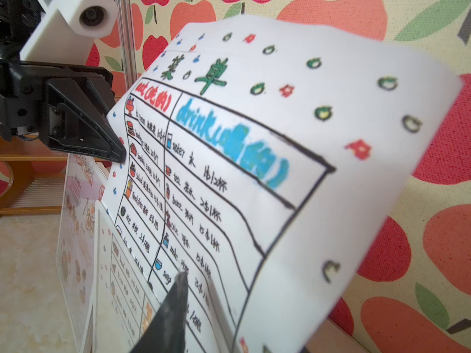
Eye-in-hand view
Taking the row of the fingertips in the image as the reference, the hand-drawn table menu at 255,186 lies above it.
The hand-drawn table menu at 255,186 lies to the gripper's right.
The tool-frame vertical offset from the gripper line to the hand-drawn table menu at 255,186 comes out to 4.9 cm up.
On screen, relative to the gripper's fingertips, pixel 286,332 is lower.
